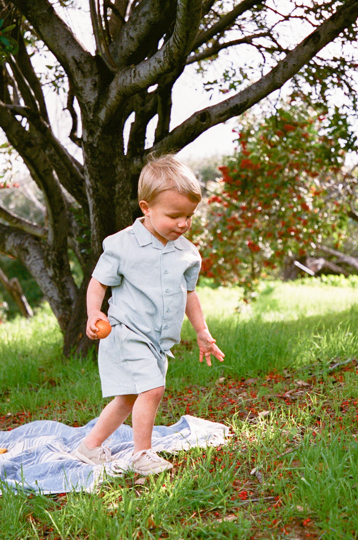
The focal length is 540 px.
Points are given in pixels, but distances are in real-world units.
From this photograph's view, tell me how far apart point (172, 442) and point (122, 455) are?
0.29 meters

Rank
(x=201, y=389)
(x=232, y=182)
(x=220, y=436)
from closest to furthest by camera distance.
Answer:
(x=220, y=436), (x=201, y=389), (x=232, y=182)

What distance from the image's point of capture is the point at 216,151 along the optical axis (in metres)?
26.3

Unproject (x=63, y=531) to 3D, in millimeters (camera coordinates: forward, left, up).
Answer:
(1965, 426, -961)

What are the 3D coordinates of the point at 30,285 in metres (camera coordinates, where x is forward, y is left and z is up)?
(20.60, 5.72, -0.62)

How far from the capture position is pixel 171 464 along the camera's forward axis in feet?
7.91

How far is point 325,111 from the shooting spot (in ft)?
17.0

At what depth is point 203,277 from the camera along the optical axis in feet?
40.8

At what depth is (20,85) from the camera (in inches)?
206

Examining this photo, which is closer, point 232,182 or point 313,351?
point 313,351

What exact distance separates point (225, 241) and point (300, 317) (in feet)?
5.52

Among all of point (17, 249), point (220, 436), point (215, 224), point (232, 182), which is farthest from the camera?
point (215, 224)

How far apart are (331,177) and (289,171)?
253 cm

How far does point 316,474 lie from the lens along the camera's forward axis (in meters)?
2.11

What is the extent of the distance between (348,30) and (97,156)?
93.7 inches

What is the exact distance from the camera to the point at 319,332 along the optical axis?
4.97 meters

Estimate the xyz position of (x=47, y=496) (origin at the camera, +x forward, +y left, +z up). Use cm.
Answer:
(234, 58, -99)

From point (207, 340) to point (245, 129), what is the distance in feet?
20.8

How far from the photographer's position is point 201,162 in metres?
25.8

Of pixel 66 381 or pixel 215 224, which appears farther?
pixel 215 224

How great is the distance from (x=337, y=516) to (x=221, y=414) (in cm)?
146

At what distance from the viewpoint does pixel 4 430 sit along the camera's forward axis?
359 cm

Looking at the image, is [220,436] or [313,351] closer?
[220,436]
